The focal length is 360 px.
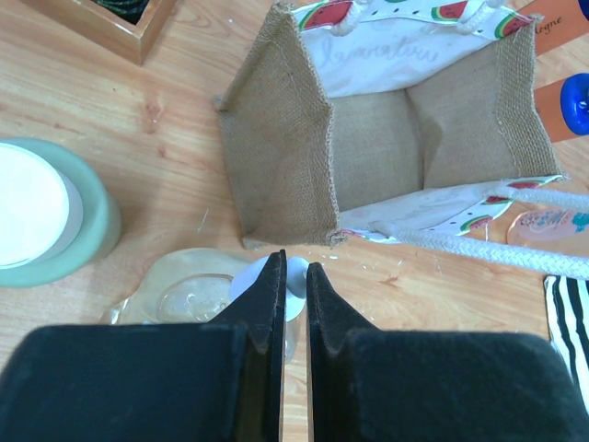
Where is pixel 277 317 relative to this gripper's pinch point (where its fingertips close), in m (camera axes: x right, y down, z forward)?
(-0.005, 0.004, -0.061)

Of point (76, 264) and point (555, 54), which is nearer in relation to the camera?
point (76, 264)

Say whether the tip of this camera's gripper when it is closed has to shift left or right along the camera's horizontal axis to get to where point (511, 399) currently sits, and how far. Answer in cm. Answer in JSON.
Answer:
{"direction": "right", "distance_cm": 1.9}

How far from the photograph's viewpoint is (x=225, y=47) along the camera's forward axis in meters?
0.33

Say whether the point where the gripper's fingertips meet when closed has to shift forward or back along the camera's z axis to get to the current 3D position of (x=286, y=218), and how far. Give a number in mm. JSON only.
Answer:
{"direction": "forward", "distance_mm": 94}

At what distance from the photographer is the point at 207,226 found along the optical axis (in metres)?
0.31

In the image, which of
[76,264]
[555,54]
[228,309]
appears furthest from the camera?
[555,54]

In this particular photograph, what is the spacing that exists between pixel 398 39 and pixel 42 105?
276 millimetres

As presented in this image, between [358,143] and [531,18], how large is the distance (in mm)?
171

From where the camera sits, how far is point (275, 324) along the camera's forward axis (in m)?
0.08

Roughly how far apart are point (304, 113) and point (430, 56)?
0.573 feet

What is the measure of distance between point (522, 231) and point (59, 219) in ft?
1.57

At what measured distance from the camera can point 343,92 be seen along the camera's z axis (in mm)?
355

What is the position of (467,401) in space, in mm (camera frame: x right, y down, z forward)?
(14, 15, 30)

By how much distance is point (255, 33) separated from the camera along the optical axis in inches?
13.28

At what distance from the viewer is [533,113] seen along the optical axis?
261 millimetres

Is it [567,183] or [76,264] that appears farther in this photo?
[567,183]

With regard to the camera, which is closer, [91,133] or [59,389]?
[59,389]

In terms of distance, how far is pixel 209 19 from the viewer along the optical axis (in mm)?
320

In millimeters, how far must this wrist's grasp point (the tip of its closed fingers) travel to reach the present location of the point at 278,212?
114

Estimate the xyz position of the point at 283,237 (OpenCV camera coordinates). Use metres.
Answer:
(-0.011, 0.009, 0.245)

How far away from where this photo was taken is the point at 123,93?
29.0 centimetres

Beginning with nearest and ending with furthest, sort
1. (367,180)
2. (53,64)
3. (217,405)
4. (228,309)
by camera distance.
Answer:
(217,405), (228,309), (53,64), (367,180)

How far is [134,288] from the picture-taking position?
0.29m

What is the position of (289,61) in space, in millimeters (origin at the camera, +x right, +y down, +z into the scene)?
(-6, -91, 200)

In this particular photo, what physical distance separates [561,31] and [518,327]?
1.139ft

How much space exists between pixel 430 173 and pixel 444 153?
0.106 ft
